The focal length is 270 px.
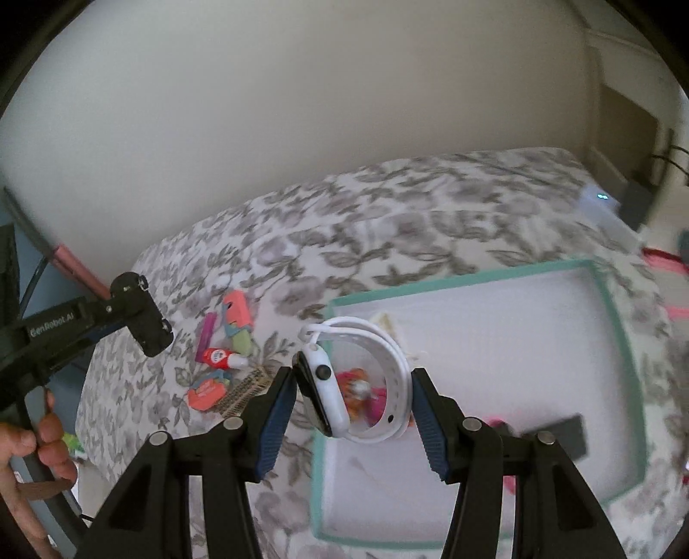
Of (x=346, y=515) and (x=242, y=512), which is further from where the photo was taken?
(x=346, y=515)

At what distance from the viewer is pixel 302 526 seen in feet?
0.585

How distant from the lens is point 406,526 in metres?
0.156

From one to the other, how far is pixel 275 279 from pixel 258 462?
321mm

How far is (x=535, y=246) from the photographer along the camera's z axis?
9.78 inches

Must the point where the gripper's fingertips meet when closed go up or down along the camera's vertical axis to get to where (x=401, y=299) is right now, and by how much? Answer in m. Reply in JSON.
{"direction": "up", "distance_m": 0.040}

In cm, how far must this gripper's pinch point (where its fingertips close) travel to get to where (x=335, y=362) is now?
13.5

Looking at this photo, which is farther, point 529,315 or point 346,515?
point 529,315

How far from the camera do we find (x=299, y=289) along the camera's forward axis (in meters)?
0.336

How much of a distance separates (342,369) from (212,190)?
22.35 inches

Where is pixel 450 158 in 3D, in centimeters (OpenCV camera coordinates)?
(17.4, -24.9, 38.5)

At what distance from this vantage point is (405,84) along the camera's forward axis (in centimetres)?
33.1

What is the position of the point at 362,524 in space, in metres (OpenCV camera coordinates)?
(0.011, 0.189, 0.167)

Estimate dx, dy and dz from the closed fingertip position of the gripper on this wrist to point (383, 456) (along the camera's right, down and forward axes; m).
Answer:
(0.027, 0.094, 0.068)

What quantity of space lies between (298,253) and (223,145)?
1.143 ft

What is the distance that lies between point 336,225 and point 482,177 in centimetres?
23.7

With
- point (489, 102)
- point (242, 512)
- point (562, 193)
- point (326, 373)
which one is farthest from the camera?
point (489, 102)

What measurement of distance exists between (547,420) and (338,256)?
300 mm

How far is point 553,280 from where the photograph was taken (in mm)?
214

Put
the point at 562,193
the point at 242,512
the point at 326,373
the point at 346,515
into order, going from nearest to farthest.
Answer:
the point at 242,512 → the point at 326,373 → the point at 346,515 → the point at 562,193

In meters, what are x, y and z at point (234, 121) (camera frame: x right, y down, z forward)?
(-0.235, -0.372, 0.410)

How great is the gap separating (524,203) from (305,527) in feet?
1.490

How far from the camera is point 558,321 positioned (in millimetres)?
196

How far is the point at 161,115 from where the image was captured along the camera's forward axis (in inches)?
14.74

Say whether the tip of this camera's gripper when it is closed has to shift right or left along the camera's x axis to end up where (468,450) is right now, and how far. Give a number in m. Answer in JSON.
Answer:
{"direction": "right", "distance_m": 0.035}

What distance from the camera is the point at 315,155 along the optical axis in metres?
0.469

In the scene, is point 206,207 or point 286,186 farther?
point 206,207
